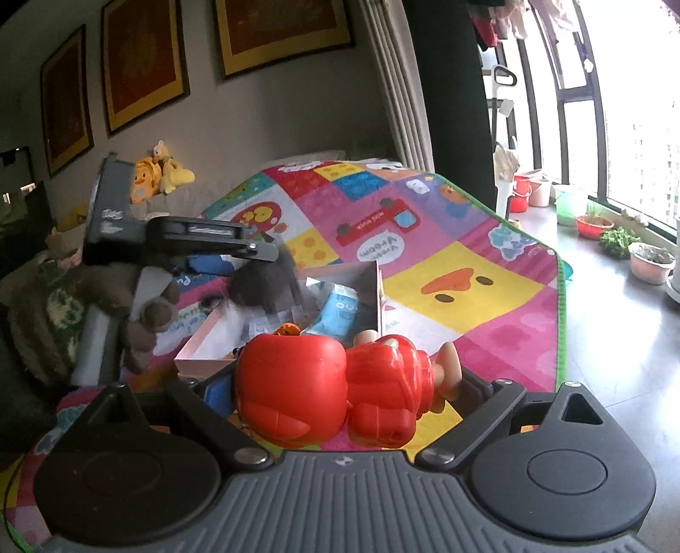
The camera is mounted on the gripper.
Distance, the spot at x=291, y=133 to the spot at x=83, y=215?
A: 0.88 m
B: 1.46 m
C: 0.53 m
D: 0.32 m
Answer: B
Estimate depth: the spot at x=185, y=132.
A: 2.11 m
B: 4.67 m
C: 1.42 m
D: 3.14 m
Answer: C
Give me the range from the camera to the spot at x=386, y=328.
A: 0.25 m
B: 0.38 m
Answer: B
